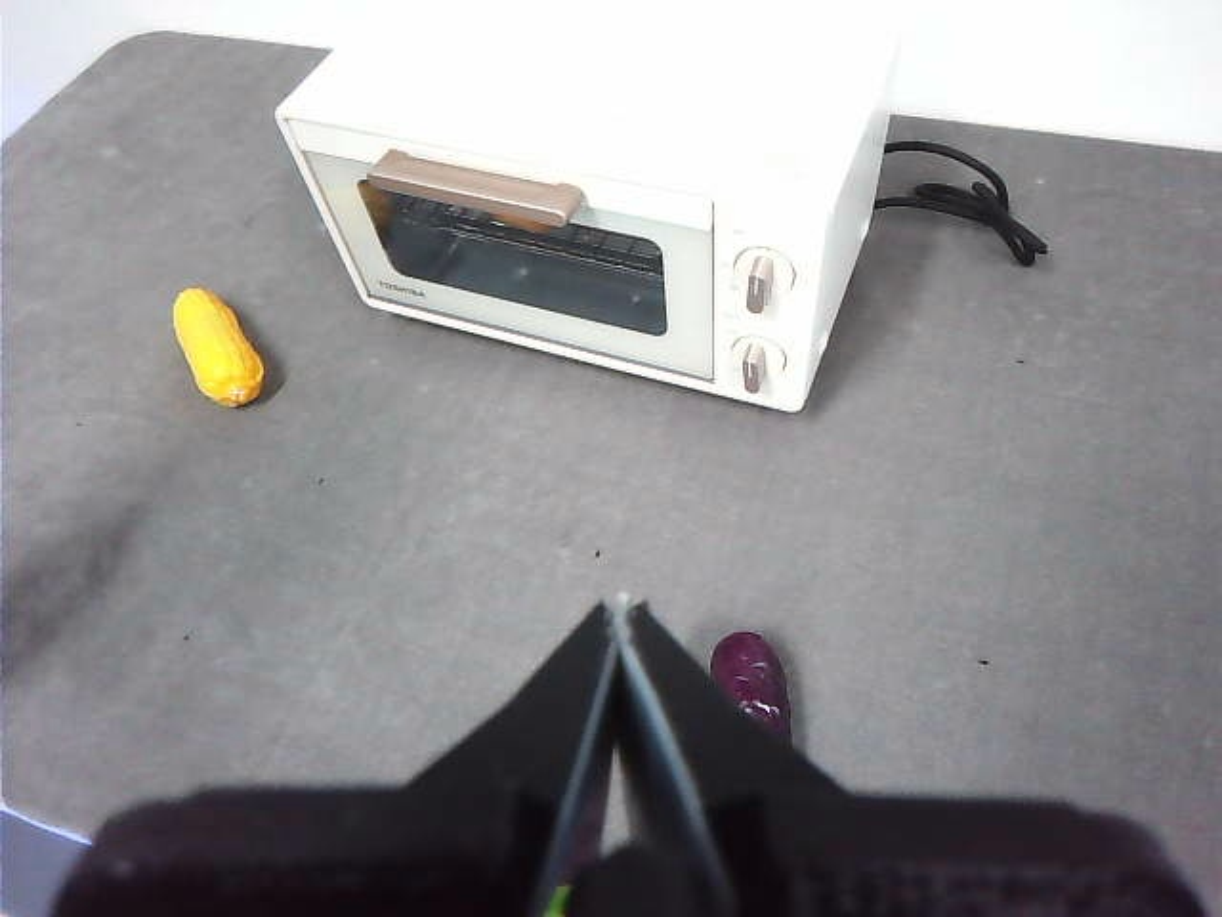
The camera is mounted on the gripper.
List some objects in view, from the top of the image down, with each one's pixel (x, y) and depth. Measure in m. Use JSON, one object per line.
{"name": "white toaster oven", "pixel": [600, 193], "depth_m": 0.510}
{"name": "yellow corn", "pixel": [226, 367], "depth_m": 0.652}
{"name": "purple eggplant", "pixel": [745, 667], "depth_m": 0.485}

